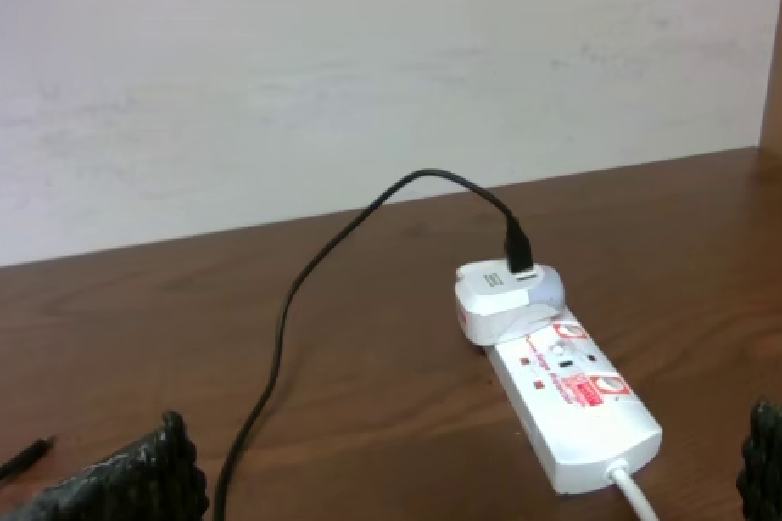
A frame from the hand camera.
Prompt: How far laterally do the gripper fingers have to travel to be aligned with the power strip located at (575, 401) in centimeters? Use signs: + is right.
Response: +6.3

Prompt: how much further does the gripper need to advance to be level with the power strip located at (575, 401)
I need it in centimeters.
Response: 17.4

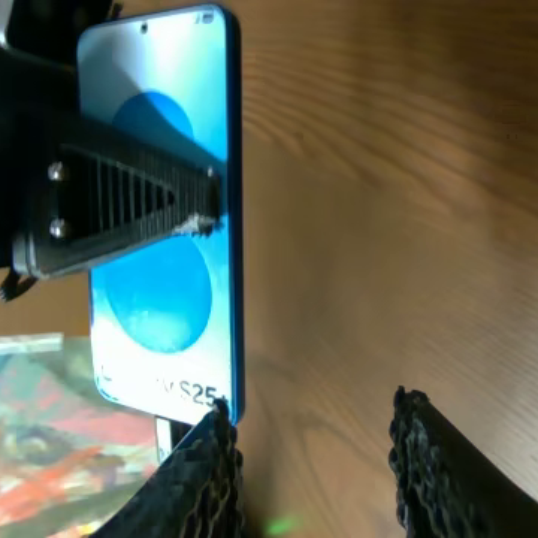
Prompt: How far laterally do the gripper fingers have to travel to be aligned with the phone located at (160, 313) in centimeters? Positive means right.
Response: -5.6

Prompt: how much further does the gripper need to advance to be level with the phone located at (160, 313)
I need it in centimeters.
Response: 9.7

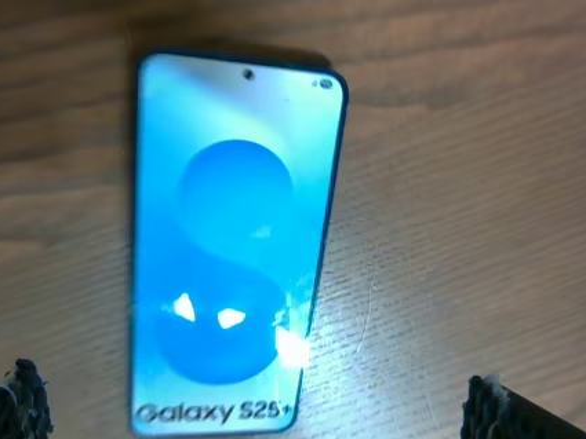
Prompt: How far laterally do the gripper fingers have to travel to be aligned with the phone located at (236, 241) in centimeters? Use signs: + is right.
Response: -0.8

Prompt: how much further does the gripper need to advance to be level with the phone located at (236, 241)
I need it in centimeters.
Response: 8.4

